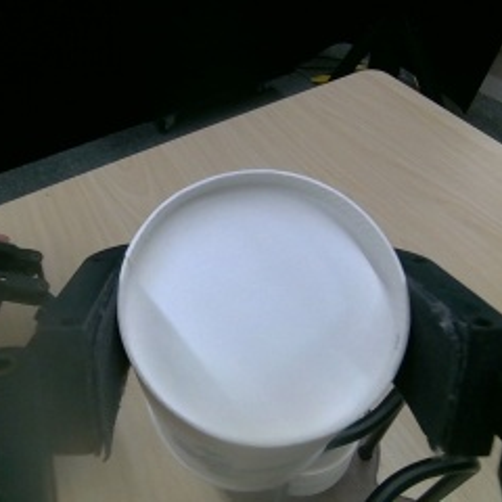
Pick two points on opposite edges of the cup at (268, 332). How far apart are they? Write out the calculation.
Actual span: about 5.0 cm
Edge pixels: (120, 332), (408, 332)
Apparent span = 408 - 120 = 288 px
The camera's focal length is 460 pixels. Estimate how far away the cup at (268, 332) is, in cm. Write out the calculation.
Depth = focal length * actual span / apparent span = 460 * 5.0 / 288 = 8.0 cm
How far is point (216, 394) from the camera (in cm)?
7.7
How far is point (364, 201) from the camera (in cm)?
43.0
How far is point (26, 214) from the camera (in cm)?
46.7
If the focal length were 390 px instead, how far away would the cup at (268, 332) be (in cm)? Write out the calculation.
Depth = focal length * actual span / apparent span = 390 * 5.0 / 288 = 6.8 cm
